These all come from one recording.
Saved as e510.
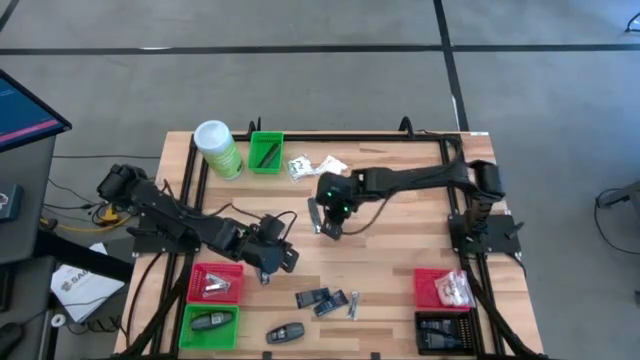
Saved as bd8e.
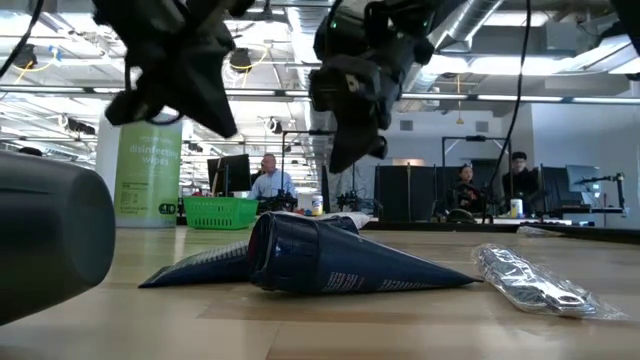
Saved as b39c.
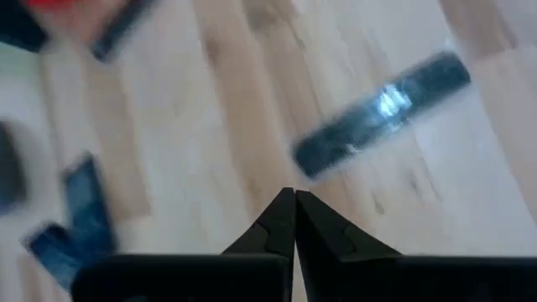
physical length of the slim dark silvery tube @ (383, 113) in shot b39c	131 mm
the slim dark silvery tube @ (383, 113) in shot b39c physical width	31 mm
